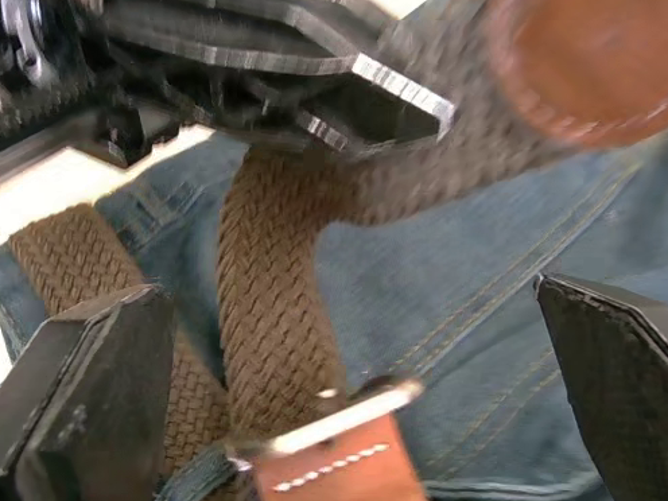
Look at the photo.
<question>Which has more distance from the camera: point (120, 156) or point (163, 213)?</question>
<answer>point (163, 213)</answer>
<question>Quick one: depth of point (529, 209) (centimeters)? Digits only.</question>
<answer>24.6</answer>
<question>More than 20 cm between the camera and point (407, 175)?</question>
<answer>No.</answer>
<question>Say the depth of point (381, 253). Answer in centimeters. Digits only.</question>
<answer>23.4</answer>
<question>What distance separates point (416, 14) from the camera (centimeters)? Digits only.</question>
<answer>8.9</answer>
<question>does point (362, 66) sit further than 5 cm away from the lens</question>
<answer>Yes.</answer>
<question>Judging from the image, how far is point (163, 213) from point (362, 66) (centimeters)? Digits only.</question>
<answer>15.6</answer>
